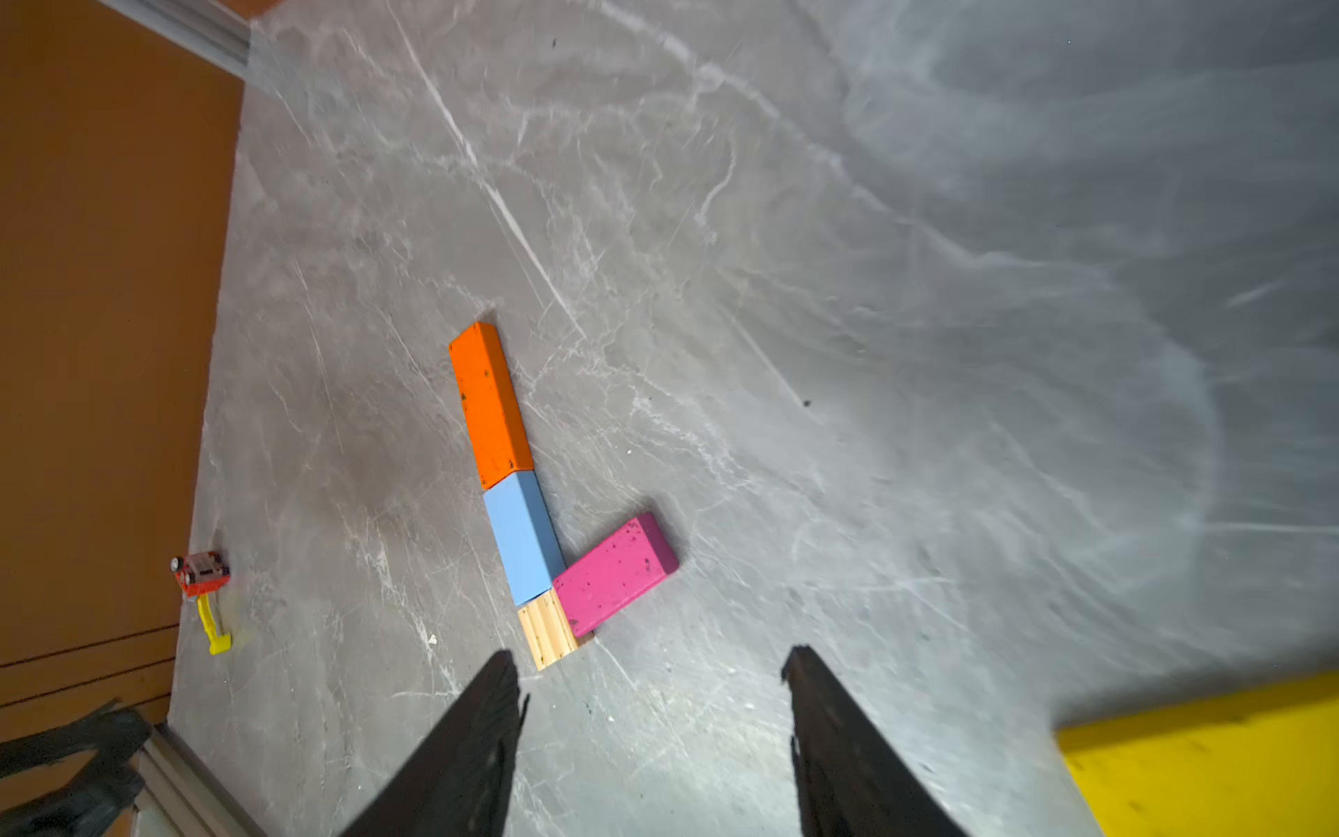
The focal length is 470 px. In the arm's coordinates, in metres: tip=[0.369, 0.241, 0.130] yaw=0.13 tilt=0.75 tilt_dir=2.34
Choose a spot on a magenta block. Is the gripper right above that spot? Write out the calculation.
Magenta block: pixel (630, 562)
Spot straight below the gripper: (792, 570)
Gap right in the picture ≈ -0.070 m
Gap up in the picture ≈ -0.001 m
Picture right, in the arm's axes = (cos(yaw), sin(yaw)) = (cos(0.13), sin(0.13)) = (0.992, 0.130)
Picture up, in the arm's axes = (-sin(yaw), cos(yaw)) = (-0.130, 0.992)
Move = gap right × picture right + gap up × picture up = -0.070 × (0.992, 0.130) + (-0.001) × (-0.130, 0.992) = (-0.069, -0.010) m
Goal = tip + move = (0.369, 0.241) + (-0.069, -0.010) = (0.300, 0.231) m
Distance to move = √((-0.069)² + (-0.010)²) = 0.070 m
Lined up (within 0.02 m)? 0.070 ≥ 0.02, so no
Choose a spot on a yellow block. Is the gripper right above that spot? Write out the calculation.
Yellow block: pixel (546, 626)
Spot straight below the gripper: (792, 570)
Gap right in the picture ≈ -0.120 m
Gap up in the picture ≈ -0.035 m
Picture right, in the arm's axes = (cos(yaw), sin(yaw)) = (cos(0.13), sin(0.13)) = (0.992, 0.130)
Picture up, in the arm's axes = (-sin(yaw), cos(yaw)) = (-0.130, 0.992)
Move = gap right × picture right + gap up × picture up = -0.120 × (0.992, 0.130) + (-0.035) × (-0.130, 0.992) = (-0.114, -0.050) m
Goal = tip + move = (0.369, 0.241) + (-0.114, -0.050) = (0.255, 0.191) m
Distance to move = √((-0.114)² + (-0.050)²) = 0.124 m
Lined up (within 0.02 m)? 0.124 ≥ 0.02, so no
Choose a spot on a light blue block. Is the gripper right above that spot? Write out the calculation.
Light blue block: pixel (518, 515)
Spot straight below the gripper: (792, 570)
Gap right in the picture ≈ -0.139 m
Gap up in the picture ≈ 0.014 m
Picture right, in the arm's axes = (cos(yaw), sin(yaw)) = (cos(0.13), sin(0.13)) = (0.992, 0.130)
Picture up, in the arm's axes = (-sin(yaw), cos(yaw)) = (-0.130, 0.992)
Move = gap right × picture right + gap up × picture up = -0.139 × (0.992, 0.130) + 0.014 × (-0.130, 0.992) = (-0.140, -0.004) m
Goal = tip + move = (0.369, 0.241) + (-0.140, -0.004) = (0.229, 0.237) m
Distance to move = √((-0.140)² + (-0.004)²) = 0.140 m
Lined up (within 0.02 m)? 0.140 ≥ 0.02, so no
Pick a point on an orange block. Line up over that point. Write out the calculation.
Orange block: pixel (495, 425)
Spot straight below the gripper: (792, 570)
Gap right in the picture ≈ -0.159 m
Gap up in the picture ≈ 0.060 m
Picture right, in the arm's axes = (cos(yaw), sin(yaw)) = (cos(0.13), sin(0.13)) = (0.992, 0.130)
Picture up, in the arm's axes = (-sin(yaw), cos(yaw)) = (-0.130, 0.992)
Move = gap right × picture right + gap up × picture up = -0.159 × (0.992, 0.130) + 0.060 × (-0.130, 0.992) = (-0.166, 0.039) m
Goal = tip + move = (0.369, 0.241) + (-0.166, 0.039) = (0.203, 0.280) m
Distance to move = √((-0.166)² + 0.039²) = 0.171 m
Lined up to begin with (within 0.02 m)? 0.171 ≥ 0.02, so no
